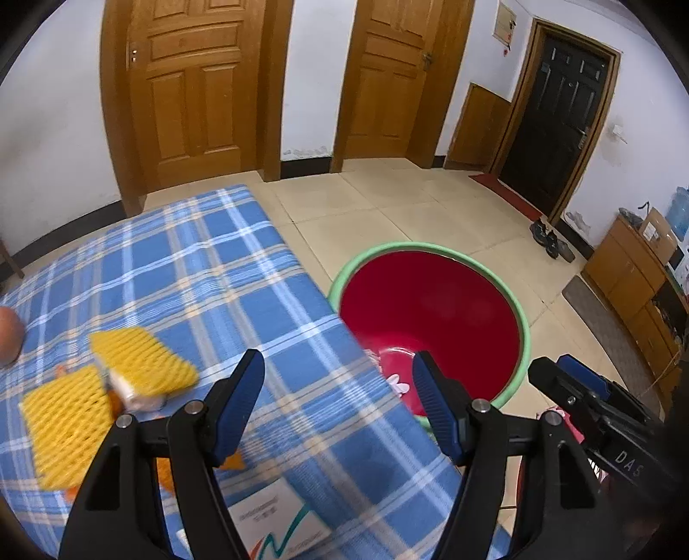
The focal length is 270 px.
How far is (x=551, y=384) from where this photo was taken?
10.8cm

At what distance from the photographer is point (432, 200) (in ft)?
5.388

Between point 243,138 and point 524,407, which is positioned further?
point 243,138

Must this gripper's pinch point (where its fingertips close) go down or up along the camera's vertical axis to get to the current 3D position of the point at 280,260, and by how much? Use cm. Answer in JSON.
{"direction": "up", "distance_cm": 6.0}

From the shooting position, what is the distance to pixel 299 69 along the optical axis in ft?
3.424

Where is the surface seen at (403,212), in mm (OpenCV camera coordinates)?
(360, -421, 1464)

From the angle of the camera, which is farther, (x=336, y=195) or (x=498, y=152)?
(x=498, y=152)

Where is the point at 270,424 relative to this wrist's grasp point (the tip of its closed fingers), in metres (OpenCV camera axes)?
(-0.050, 0.063, 0.034)

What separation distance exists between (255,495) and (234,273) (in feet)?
0.656

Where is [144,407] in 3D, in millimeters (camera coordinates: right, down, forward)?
(-141, 88, 135)

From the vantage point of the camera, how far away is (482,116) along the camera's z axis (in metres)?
1.811

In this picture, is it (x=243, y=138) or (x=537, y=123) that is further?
(x=537, y=123)

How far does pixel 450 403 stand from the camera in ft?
0.249

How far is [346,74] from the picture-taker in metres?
1.181

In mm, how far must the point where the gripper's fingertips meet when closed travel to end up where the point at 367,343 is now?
361

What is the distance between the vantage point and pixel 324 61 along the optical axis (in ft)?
3.482

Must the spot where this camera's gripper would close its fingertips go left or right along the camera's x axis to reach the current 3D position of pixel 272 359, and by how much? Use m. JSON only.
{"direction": "left", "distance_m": 0.054}

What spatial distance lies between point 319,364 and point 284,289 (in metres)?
0.080

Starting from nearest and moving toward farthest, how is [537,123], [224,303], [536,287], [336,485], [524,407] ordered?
[336,485]
[224,303]
[524,407]
[536,287]
[537,123]

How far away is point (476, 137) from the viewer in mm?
1995

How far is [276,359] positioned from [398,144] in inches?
89.02

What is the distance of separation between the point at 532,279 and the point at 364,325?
1.344 meters

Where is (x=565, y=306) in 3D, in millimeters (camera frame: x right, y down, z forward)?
(1328, 129, 1148)

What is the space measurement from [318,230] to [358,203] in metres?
0.357

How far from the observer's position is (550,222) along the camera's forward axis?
1.887 m

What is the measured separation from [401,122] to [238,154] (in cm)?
130.7

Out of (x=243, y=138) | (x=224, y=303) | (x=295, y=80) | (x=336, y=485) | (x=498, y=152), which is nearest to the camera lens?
(x=336, y=485)
